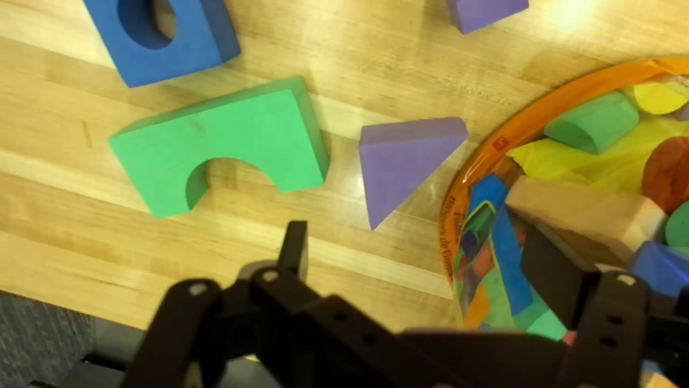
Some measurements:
farther-by the spot at (63,105) vs the spot at (612,312) = 23.4 cm
closest to lens, the spot at (13,354) or the spot at (17,165) = The spot at (17,165)
measured depth of the spot at (368,241) = 35.9 cm
the spot at (203,269) observed depth = 40.1 cm
lens-to-spot at (134,343) distance = 206.0 cm
3D distance between the spot at (368,241) and the spot at (134,343) = 216.7 cm
the spot at (63,105)–the spot at (17,165) distance = 8.9 cm
